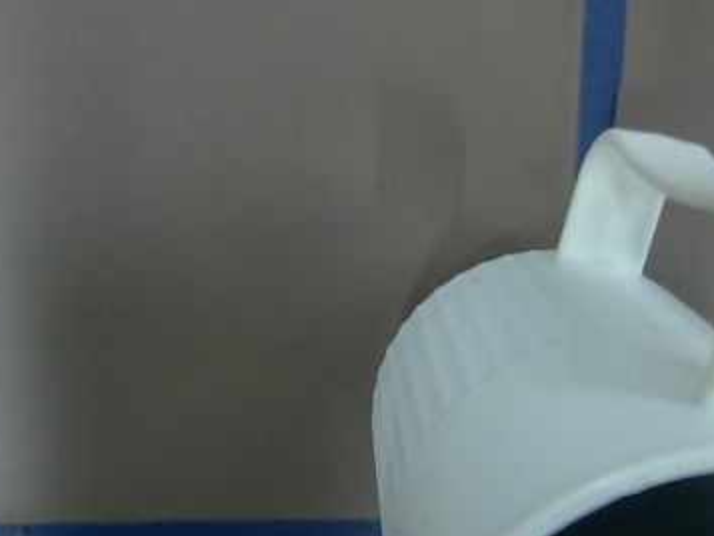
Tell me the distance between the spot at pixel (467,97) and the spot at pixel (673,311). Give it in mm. 71 mm
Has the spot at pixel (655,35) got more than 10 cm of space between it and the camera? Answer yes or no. yes
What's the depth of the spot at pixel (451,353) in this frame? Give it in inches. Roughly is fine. 7 in
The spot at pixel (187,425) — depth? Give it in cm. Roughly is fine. 23 cm
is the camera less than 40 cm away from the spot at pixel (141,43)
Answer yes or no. yes
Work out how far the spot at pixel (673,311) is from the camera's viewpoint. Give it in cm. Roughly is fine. 18 cm
